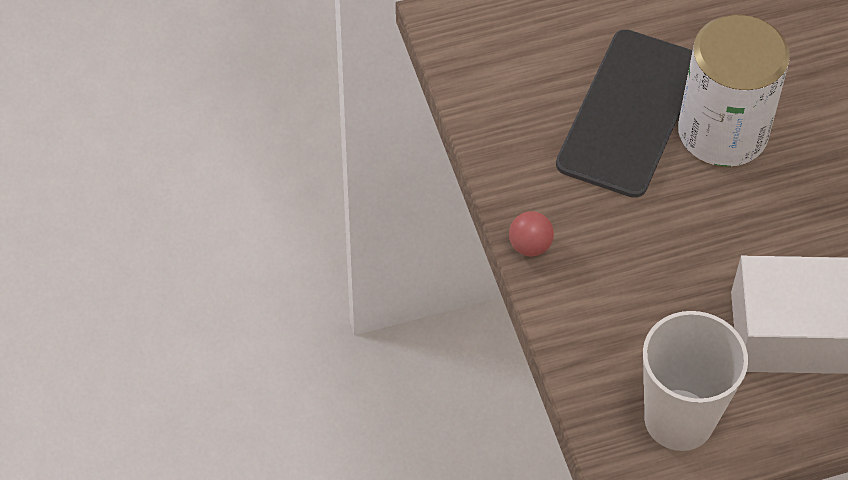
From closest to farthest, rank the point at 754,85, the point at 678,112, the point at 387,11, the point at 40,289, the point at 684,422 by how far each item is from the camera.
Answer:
the point at 684,422 < the point at 754,85 < the point at 678,112 < the point at 387,11 < the point at 40,289

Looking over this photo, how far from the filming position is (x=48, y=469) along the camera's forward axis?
2.315 meters

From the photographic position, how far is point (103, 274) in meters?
2.467

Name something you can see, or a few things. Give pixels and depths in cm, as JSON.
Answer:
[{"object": "phone", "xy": [627, 114], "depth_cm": 157.4}, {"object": "cup", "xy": [691, 371], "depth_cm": 141.9}]

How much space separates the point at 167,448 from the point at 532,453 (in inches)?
17.41

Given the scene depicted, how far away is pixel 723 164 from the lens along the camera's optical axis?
154.8cm

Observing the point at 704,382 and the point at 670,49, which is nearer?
the point at 704,382

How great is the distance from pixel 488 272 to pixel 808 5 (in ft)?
2.690

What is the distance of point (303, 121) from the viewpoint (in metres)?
2.604

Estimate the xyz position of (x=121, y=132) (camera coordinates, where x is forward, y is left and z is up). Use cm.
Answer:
(259.1, 40.7, 14.5)

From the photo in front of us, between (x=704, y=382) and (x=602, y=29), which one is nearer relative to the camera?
(x=704, y=382)

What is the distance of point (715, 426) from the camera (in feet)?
4.594

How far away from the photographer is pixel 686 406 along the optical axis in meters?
1.339

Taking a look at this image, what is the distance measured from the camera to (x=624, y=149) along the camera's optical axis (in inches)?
61.20

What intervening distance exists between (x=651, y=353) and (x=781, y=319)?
110 mm

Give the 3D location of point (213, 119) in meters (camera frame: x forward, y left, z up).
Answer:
(2.604, 0.285, 0.163)

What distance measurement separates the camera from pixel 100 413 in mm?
2357

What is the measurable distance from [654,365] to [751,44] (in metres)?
0.271
